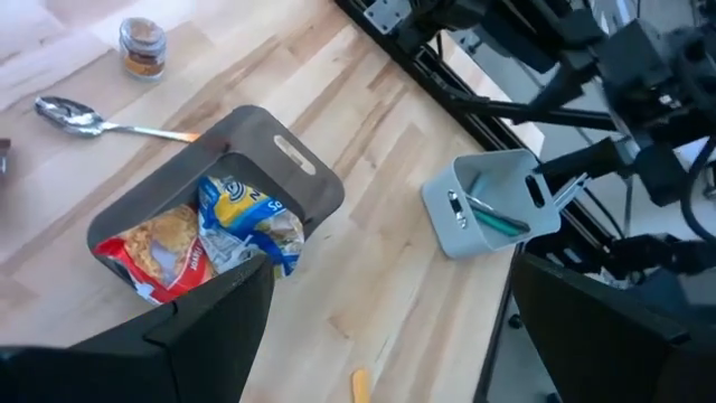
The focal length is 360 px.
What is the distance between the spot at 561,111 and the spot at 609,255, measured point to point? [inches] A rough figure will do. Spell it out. Fourteen inches
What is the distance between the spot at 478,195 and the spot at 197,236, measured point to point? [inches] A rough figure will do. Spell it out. Eighteen inches
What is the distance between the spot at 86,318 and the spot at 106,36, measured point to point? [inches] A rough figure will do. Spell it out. Twelve inches
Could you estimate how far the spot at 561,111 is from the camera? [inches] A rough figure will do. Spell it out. Twenty-two inches
